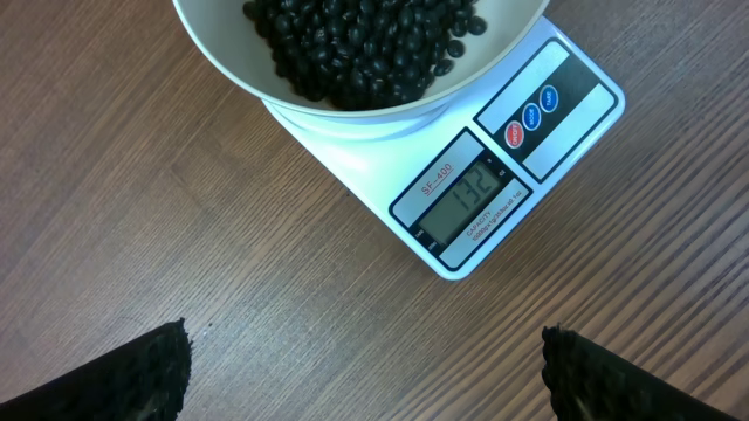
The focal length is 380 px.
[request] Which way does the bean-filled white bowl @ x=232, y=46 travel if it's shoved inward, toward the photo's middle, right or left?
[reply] Right.
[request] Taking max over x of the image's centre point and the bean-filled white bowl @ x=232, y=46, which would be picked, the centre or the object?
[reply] The centre.
